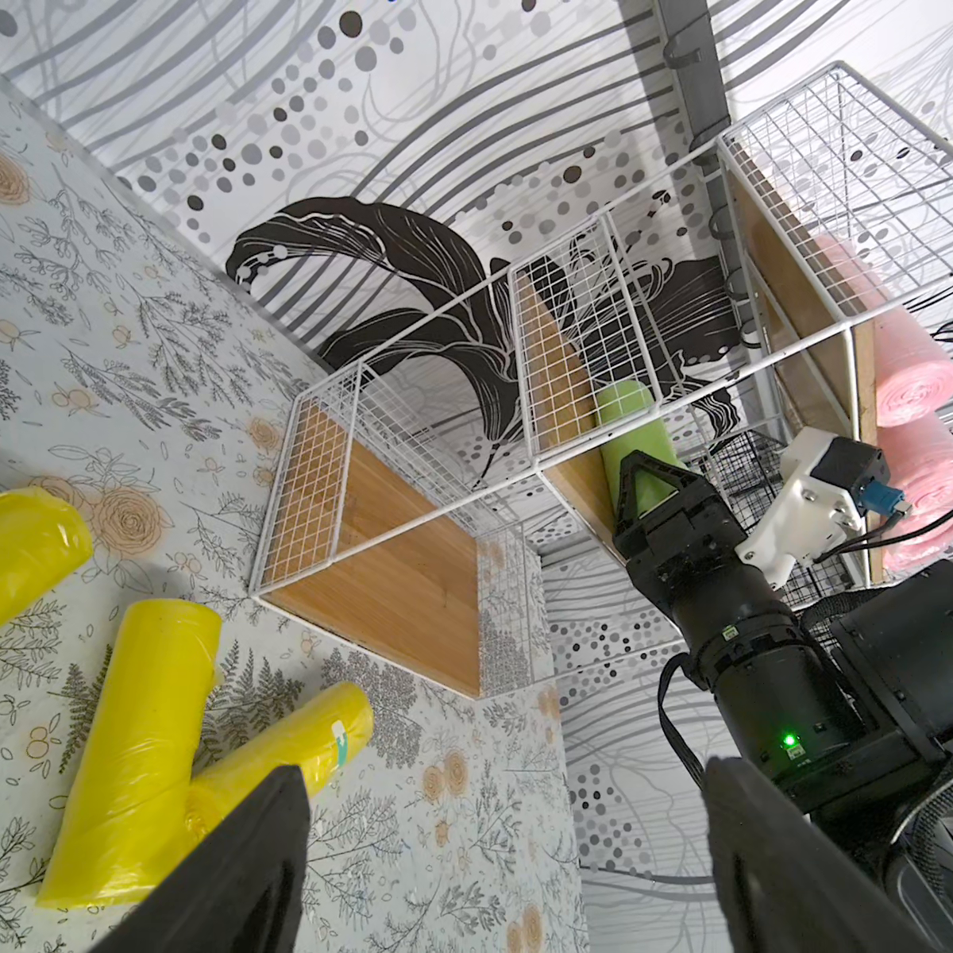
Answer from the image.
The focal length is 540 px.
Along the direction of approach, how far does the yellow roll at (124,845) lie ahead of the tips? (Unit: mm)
About 84 millimeters.

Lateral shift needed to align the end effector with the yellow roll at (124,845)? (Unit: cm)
17.0 centimeters left, more or less.

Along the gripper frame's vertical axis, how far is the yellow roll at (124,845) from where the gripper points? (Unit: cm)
Shift 15.9 centimeters down.

